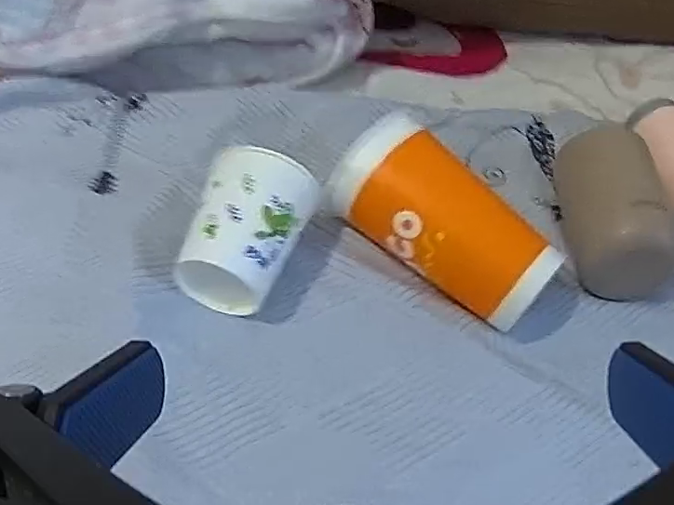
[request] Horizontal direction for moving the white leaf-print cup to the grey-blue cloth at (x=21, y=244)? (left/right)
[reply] Left.
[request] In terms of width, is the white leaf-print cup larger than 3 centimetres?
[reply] Yes.
